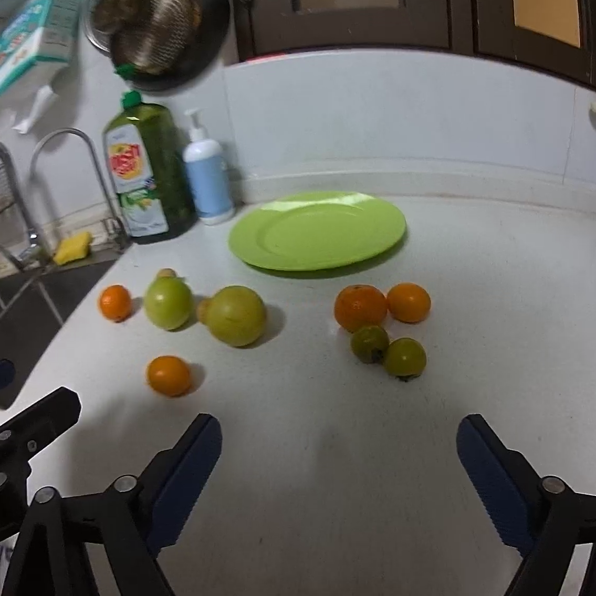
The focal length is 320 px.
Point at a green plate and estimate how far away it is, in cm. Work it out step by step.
Location: (306, 231)
Endpoints: (229, 240), (405, 220)
Span in pixels = √((405 - 229)² + (240 - 220)²) = 177 px
True span ≈ 22.0 cm
Distance = focal length × true span / span in pixels = 320 × 22.0 / 177 = 39.8 cm
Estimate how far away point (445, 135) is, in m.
0.441
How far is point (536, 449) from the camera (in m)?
0.176
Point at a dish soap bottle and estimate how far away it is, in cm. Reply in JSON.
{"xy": [201, 155], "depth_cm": 39.1}
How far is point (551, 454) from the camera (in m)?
0.171
